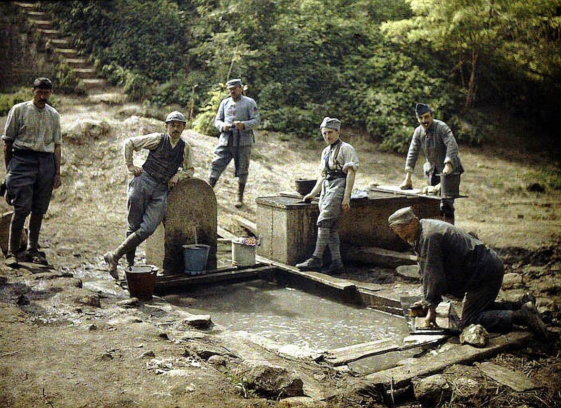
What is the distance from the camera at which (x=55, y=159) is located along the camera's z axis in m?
7.15

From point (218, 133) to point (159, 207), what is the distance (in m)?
6.86

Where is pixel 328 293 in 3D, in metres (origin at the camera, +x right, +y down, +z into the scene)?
(0.56, 1.04, 7.45)

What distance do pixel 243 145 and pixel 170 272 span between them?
3109 mm

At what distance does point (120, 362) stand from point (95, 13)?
1439 centimetres

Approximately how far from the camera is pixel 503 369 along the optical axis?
4.83 metres

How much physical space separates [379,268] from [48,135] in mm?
4254

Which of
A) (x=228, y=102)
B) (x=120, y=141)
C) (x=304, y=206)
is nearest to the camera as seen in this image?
(x=304, y=206)

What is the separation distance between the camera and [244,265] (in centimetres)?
799

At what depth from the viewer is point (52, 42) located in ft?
53.9

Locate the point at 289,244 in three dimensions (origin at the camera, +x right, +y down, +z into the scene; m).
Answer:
(0.12, 0.51, 8.24)

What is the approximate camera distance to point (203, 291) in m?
7.42

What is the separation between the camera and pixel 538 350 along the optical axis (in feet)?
17.2

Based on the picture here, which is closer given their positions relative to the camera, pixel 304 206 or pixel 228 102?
pixel 304 206

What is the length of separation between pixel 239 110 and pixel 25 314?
5196 mm

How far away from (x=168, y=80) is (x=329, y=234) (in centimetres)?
928

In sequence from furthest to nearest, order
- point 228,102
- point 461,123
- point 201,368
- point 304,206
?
point 461,123 → point 228,102 → point 304,206 → point 201,368

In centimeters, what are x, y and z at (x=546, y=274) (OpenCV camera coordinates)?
(304, 80, 736)

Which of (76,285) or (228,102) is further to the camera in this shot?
(228,102)

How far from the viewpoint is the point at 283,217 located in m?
8.22

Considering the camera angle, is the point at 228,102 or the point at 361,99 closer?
the point at 228,102

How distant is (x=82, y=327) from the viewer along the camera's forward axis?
534 centimetres

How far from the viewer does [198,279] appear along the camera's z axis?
7.48m
